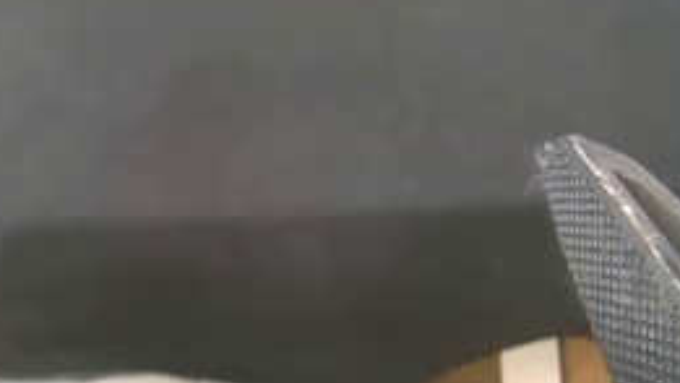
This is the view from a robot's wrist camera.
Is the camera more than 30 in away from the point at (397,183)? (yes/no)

no

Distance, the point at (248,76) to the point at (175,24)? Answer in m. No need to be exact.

0.05 m

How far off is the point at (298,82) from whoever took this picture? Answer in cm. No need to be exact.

37 cm

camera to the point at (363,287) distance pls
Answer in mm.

391 mm

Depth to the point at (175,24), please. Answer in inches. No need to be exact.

15 in

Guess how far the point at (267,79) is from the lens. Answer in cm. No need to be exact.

38 cm

